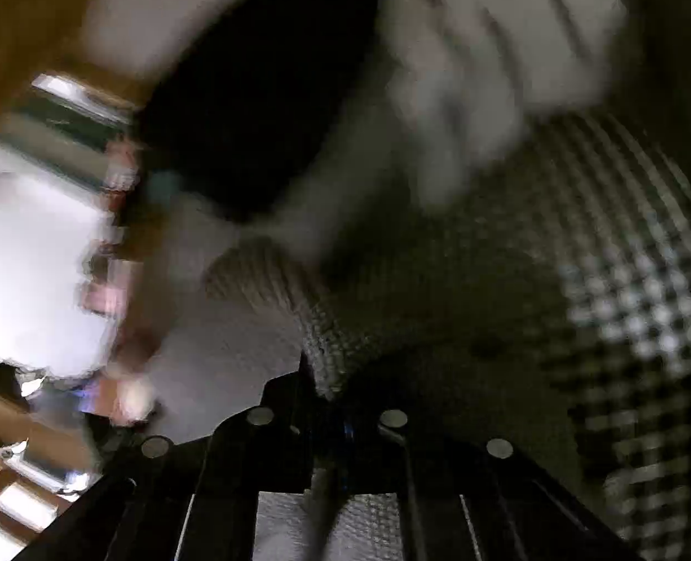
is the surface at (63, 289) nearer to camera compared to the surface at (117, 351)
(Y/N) N.
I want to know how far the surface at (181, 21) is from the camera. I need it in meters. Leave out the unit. 0.740
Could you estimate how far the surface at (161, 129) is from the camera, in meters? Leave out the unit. 0.270
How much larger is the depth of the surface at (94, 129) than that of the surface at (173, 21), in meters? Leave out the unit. 0.596
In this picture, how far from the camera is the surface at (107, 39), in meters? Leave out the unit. 0.740
